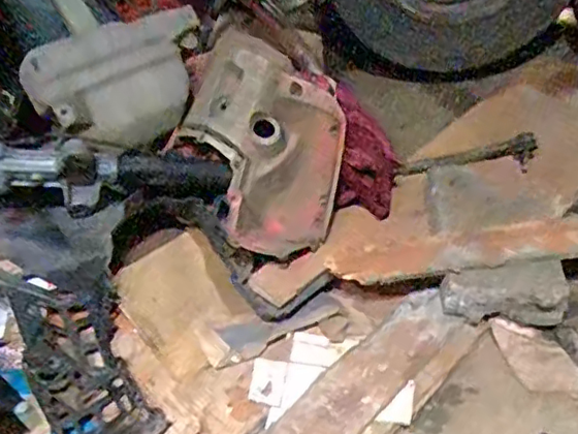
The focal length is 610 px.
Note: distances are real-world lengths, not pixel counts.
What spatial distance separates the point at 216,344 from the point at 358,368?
0.21 metres

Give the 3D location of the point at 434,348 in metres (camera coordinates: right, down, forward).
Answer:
(0.202, 0.183, 0.854)

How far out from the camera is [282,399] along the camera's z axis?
2.686ft

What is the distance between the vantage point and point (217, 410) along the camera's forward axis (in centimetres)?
81.3

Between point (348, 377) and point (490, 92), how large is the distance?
2.315 feet

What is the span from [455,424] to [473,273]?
0.20 m

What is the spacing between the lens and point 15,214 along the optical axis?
35.47 inches

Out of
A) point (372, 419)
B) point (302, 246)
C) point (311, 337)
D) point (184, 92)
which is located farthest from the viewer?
point (184, 92)

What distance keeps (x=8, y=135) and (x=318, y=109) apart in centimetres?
45.0

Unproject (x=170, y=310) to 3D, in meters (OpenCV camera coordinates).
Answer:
(-0.174, 0.138, 0.905)

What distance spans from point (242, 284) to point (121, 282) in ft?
0.59

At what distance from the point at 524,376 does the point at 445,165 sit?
374mm

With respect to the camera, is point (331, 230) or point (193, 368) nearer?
point (193, 368)

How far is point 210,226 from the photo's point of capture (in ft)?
3.21

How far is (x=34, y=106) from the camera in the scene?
0.85 metres

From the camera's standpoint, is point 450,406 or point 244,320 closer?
point 450,406

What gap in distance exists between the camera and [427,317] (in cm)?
88.3

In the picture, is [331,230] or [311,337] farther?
[331,230]

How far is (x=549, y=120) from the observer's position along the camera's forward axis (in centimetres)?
116.6

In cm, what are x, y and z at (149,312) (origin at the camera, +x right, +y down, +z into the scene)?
(-20.3, 13.9, 89.2)

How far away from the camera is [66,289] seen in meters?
0.86

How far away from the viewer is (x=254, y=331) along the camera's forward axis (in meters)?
0.90

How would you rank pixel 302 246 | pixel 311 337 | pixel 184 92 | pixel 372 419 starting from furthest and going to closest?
pixel 184 92
pixel 302 246
pixel 311 337
pixel 372 419
